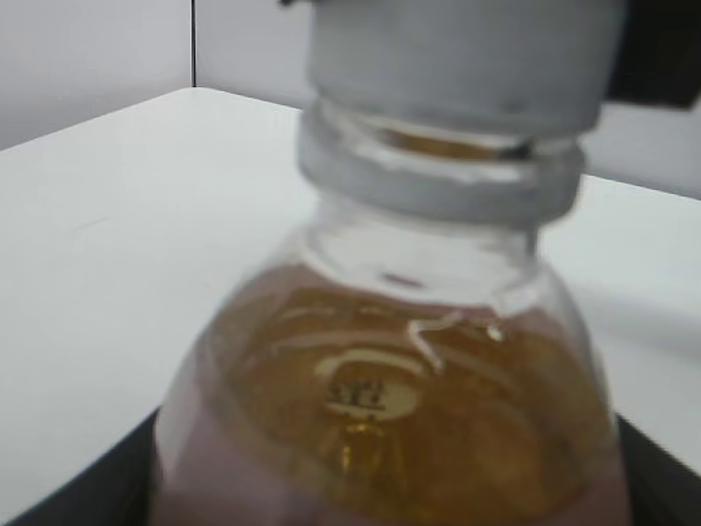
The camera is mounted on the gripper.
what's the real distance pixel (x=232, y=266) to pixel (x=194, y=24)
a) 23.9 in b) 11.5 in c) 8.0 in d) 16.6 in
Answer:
d) 16.6 in
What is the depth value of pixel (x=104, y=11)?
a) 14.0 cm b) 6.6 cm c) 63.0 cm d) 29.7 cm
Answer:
c) 63.0 cm
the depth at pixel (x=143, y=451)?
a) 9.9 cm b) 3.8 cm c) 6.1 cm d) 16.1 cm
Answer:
a) 9.9 cm
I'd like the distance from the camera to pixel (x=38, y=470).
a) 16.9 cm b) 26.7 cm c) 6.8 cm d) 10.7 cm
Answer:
b) 26.7 cm
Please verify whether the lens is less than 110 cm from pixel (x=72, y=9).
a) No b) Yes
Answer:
b) Yes
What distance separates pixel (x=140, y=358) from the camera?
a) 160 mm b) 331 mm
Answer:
b) 331 mm
